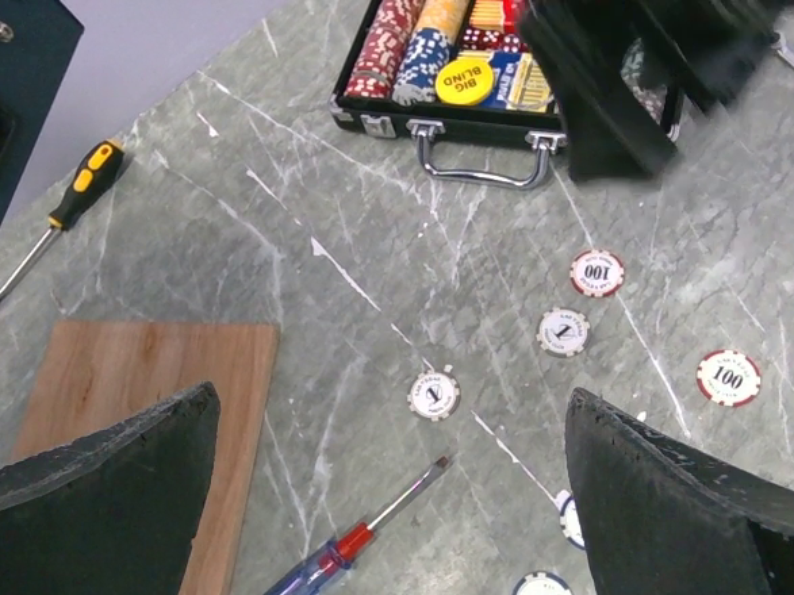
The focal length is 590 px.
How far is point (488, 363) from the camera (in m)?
0.444
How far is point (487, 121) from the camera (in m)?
0.484
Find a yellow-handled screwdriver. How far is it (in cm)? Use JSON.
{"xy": [95, 175], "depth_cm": 57.7}
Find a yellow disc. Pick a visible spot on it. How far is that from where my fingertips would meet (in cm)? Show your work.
Where the fingertips would meet: at (391, 396), depth ~ 14.9 cm
Yellow disc: at (465, 80), depth ~ 49.8 cm
Forward = object depth - fingertip depth = 49.8 - 14.9 = 34.9 cm
Right of the fingertips ~ 5.0 cm
Down from the fingertips ~ -22.9 cm
Total distance = sqrt(forward**2 + right**2 + down**2) = sqrt(34.9**2 + 5.0**2 + (-22.9)**2) = 42.0 cm
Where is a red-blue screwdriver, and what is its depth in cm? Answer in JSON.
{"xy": [326, 564], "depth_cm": 39.7}
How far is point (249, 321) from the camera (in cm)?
50.4
